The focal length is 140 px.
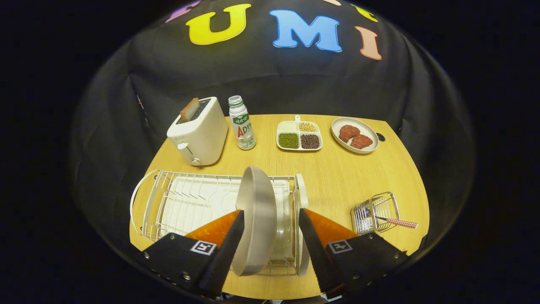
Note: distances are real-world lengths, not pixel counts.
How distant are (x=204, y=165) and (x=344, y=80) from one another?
2.596ft

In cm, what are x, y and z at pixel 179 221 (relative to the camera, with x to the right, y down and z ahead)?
(-26.4, 20.7, 28.0)

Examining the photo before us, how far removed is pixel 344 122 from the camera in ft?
1.717

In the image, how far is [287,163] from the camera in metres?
0.422

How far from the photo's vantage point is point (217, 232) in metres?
0.089

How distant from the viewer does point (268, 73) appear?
0.522 m

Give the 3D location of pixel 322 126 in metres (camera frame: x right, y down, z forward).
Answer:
(0.203, -0.152, 0.544)

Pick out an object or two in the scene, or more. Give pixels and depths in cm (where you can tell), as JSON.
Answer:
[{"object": "wooden table", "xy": [337, 177], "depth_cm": 37.3}, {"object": "grey plate", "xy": [257, 219]}, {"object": "dish rack", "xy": [185, 202], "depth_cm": 32.4}]

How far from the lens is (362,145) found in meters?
0.428

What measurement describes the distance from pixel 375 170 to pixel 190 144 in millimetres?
578

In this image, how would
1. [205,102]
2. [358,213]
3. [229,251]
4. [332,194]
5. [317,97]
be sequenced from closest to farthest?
[229,251] → [358,213] → [332,194] → [205,102] → [317,97]

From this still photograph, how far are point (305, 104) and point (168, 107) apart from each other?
759mm

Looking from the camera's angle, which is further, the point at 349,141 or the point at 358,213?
the point at 349,141

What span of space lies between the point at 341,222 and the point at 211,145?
432 millimetres

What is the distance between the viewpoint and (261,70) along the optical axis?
1.660ft

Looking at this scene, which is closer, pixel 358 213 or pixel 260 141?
pixel 358 213

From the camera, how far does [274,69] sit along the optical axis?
0.507 meters

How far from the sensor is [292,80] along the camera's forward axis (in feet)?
1.847
